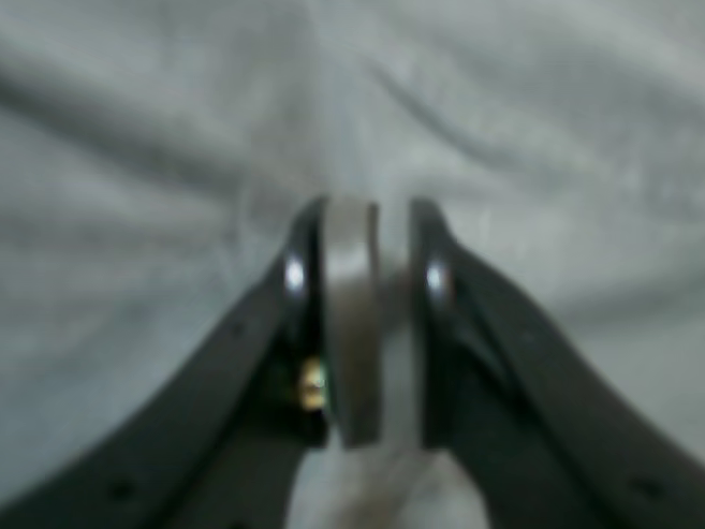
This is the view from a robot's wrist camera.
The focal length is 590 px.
(1) In this picture, how far from the camera is the spot at 277,14 in cm? Round it.
Solution: 14 cm
(2) Please tell me the depth of the spot at 603,2 as seen from the camera. (Unit: cm) Round it.
Solution: 15 cm
(3) Let me know the depth of the spot at 4,355. (Unit: cm) Round it.
Solution: 13 cm
(4) Give me the range from the camera to the spot at 561,224. (Unit: cm) Round it.
Solution: 15 cm
(5) I want to know how far the spot at 582,86 is from the camera. (Unit: cm) Round it.
Solution: 15 cm
(6) Range to the spot at 505,104 in cm? Round it.
Solution: 15 cm
(7) Compute the norm of the vector from the spot at 603,2 to the spot at 277,14. (Unit: cm) Round it.
Solution: 8 cm
(8) What's the 3D distance the spot at 699,99 to the spot at 561,224 in cm? Round it.
Solution: 5 cm
